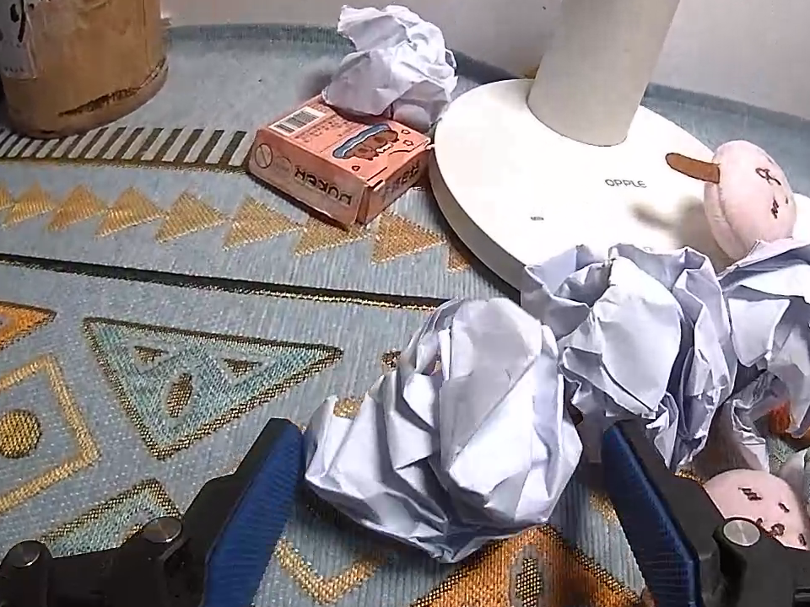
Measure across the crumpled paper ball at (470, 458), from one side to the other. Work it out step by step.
Actual size: about 4.3 cm
Edge pixels: (395, 367), (527, 528)
Apparent size = sqrt((527 - 395)^2 + (528 - 367)^2) = 208 px
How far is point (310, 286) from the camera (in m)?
0.164
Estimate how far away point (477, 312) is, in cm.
11.2
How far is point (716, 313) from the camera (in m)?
0.123
